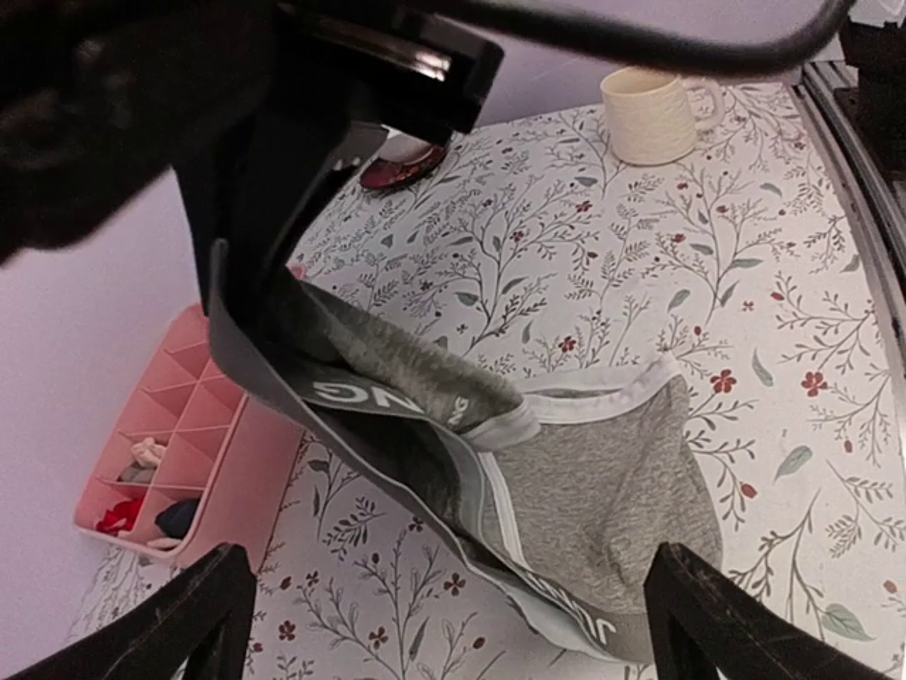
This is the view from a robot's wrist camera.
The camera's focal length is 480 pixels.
- jaw tip to the pink divided tray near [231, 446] distance (metres): 0.294
